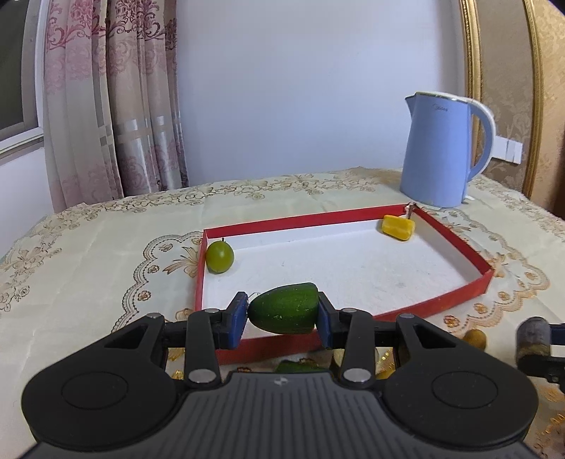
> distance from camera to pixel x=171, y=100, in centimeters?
approximately 106.8cm
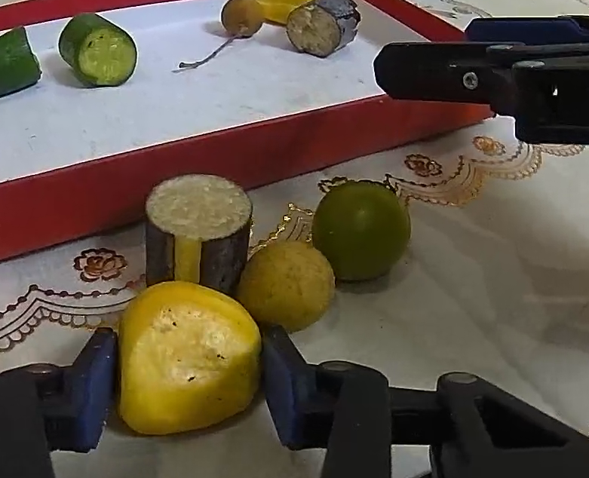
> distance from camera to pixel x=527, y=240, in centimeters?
approximately 23.3cm
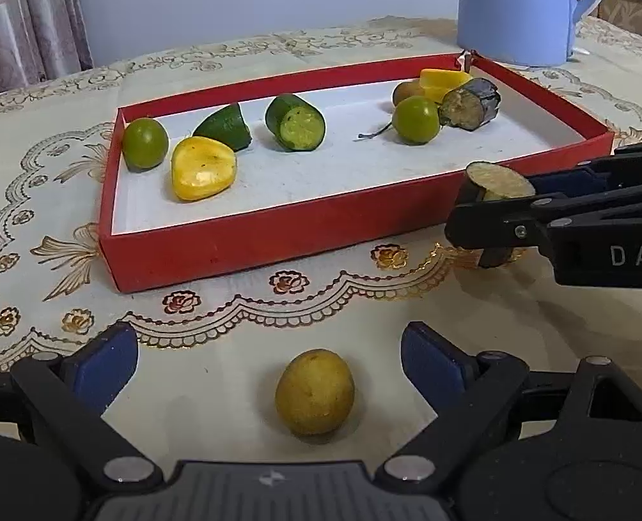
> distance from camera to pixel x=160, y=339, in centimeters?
approximately 20.2cm
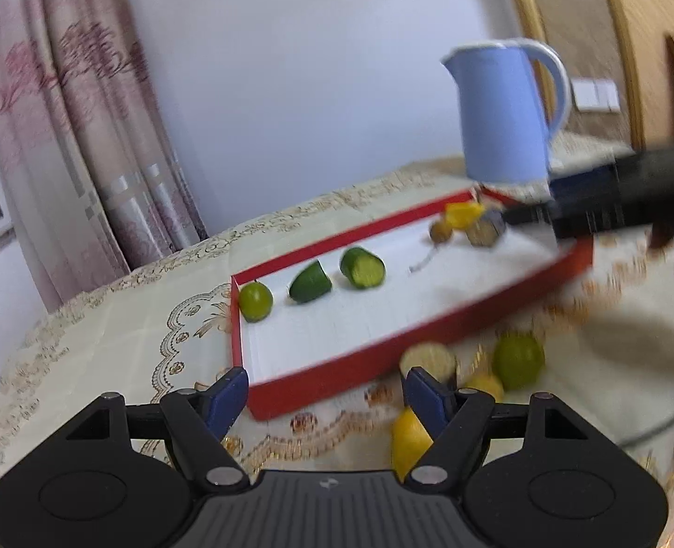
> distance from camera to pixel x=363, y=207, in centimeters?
approximately 54.3cm
